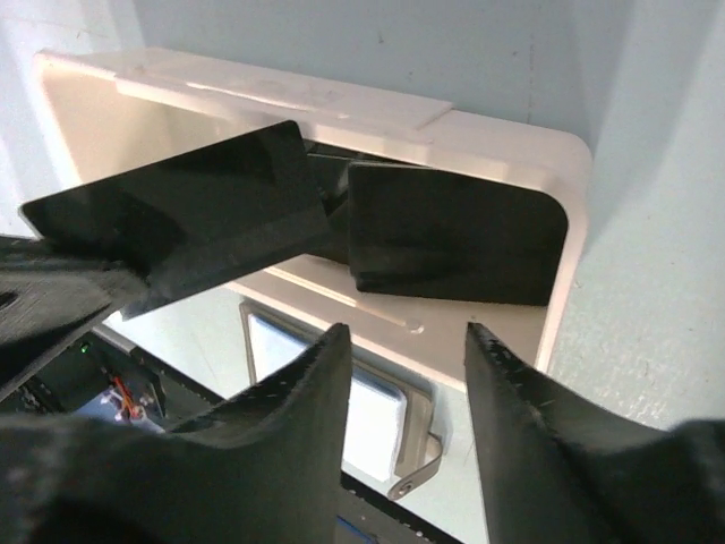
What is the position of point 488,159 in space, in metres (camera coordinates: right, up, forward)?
(0.037, 0.033, 0.138)

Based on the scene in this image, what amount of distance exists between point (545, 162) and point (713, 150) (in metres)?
0.064

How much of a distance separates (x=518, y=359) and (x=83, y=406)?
0.581 metres

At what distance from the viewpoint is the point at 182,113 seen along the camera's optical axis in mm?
301

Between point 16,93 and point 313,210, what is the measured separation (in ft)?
1.155

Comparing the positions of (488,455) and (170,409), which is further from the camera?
(170,409)

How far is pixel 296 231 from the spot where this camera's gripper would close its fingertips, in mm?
62

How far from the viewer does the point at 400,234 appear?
8.09 inches

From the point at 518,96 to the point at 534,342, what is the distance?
0.319ft

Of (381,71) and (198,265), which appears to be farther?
(381,71)

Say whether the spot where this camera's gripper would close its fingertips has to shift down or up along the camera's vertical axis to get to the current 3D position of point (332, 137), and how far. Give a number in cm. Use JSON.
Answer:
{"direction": "up", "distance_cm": 6.3}

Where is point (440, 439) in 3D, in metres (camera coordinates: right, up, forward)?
(0.052, -0.111, 0.319)

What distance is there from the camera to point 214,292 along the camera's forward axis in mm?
385

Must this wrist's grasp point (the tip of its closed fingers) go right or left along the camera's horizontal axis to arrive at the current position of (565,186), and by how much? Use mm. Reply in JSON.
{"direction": "right", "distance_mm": 41}

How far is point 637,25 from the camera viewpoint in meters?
0.151

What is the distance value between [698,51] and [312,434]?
16.3cm

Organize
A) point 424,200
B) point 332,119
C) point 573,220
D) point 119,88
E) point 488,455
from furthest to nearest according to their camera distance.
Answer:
point 119,88 → point 424,200 → point 332,119 → point 573,220 → point 488,455

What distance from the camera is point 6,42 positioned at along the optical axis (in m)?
0.372

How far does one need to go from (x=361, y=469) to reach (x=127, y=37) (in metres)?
0.324

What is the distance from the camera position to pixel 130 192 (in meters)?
0.161

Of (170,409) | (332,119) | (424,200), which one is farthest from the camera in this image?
(170,409)

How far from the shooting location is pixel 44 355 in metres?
0.174

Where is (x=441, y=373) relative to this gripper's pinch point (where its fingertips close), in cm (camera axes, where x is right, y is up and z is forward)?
(1.7, -2.3, 4.3)

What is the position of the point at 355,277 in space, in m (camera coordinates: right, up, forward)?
(-0.003, -0.002, 0.227)

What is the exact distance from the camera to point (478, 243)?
196mm

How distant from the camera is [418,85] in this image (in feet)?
0.675

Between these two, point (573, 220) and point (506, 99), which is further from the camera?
point (506, 99)
